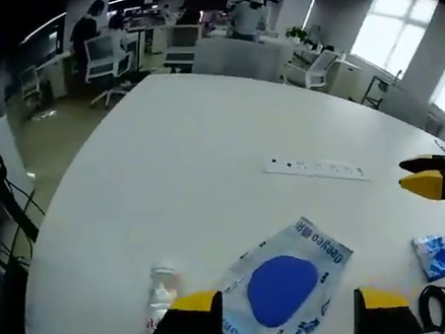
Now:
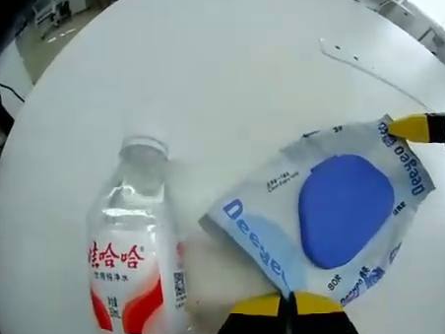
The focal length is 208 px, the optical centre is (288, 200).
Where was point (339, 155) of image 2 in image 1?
[268, 259]
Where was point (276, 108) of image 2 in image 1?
[230, 232]
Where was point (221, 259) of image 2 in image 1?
hidden
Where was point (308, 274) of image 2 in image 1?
[261, 331]
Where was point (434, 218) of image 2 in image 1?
[368, 272]
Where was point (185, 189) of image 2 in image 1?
[186, 290]
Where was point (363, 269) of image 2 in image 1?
[302, 323]
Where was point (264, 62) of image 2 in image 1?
[218, 195]
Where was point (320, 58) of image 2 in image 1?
[258, 177]
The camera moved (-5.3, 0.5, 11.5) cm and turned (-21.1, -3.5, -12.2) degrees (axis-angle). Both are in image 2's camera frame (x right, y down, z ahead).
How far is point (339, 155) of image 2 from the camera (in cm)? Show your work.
Match in image 1: (268, 259)
Lens distortion: small
Corrected for the turn = (268, 259) rotated by (21.1, 3.5, 12.2) degrees = (278, 177)
Disparity in x = 278 - 339 = -61 px
Pixels from centre = 278 - 288 = -10 px
Depth = (focal length * move right - pixels from centre * move ahead) / disparity = (208 * (-5.3) - (-10) * 11.5) / (-61) = (-1102.4 - (-115)) / (-61) = -987.4 / (-61) = 16.2 cm
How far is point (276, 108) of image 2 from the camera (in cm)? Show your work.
Match in image 1: (230, 232)
Lens distortion: too large to triangulate
Estimated depth ~ 18.0 cm
